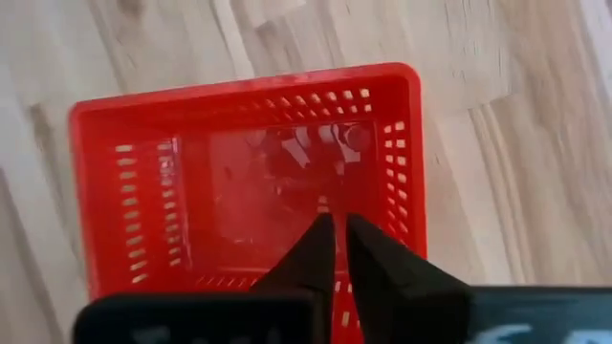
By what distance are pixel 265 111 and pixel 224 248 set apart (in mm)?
98

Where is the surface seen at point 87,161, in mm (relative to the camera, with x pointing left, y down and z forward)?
(105, -5, 143)

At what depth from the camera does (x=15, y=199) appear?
240 millimetres

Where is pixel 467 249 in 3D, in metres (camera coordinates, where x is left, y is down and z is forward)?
(-0.086, 0.043, 0.171)

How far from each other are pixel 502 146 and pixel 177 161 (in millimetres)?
191

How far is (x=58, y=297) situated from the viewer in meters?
0.239

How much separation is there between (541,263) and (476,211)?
0.043 meters

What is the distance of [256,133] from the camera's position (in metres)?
0.188

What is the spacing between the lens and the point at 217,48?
0.191m

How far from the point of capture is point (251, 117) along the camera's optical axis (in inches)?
6.43

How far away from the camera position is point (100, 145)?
0.495 feet

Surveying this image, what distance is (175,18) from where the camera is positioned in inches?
7.72

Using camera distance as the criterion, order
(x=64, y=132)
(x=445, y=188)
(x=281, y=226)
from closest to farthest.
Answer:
(x=445, y=188) → (x=281, y=226) → (x=64, y=132)

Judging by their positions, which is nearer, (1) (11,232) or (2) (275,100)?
(2) (275,100)

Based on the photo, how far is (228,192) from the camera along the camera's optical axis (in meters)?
0.196

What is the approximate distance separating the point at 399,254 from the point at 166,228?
16.2cm

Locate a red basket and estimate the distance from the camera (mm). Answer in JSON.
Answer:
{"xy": [239, 172], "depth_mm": 193}
